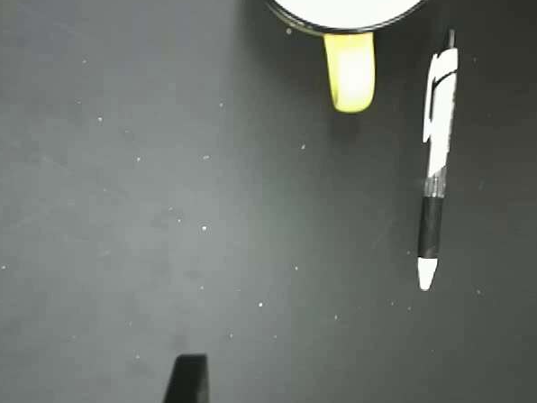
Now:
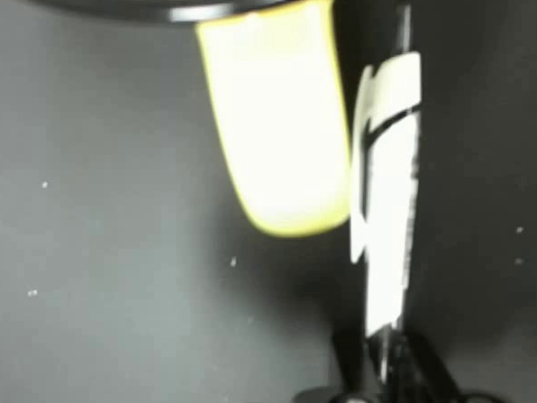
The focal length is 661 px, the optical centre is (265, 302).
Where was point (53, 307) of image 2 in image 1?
[214, 166]
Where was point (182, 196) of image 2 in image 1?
[282, 114]
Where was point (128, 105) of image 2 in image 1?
[263, 70]
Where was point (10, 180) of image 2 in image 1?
[204, 102]
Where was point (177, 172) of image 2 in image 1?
[281, 103]
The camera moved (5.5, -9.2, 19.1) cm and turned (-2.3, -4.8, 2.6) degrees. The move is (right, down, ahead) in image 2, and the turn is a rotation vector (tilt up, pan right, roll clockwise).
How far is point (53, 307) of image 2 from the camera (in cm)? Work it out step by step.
In image 1: (214, 166)
Lens distortion: small
With the camera's turn undone = (214, 166) rotated by (2.3, 4.8, -2.6) degrees = (263, 140)
Parallax in x = 263 - 53 = 210 px
Pixels from centre = 263 - 265 = -2 px
Depth = (focal length * move right - pixels from centre * move ahead) / parallax = (661 * 5.5 - (-2) * 19.1) / 210 = (3635.5 - (-38.2)) / 210 = 3673.7 / 210 = 17.5 cm
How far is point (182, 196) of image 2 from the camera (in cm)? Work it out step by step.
In image 1: (282, 114)
Lens distortion: small
With the camera's turn undone = (282, 114) rotated by (2.3, 4.8, -2.6) degrees = (329, 82)
Parallax in x = 329 - 182 = 147 px
Pixels from centre = 329 - 265 = 64 px
Depth = (focal length * move right - pixels from centre * move ahead) / parallax = (661 * 5.5 - 64 * 19.1) / 147 = (3635.5 - 1222.4) / 147 = 2413.1 / 147 = 16.4 cm
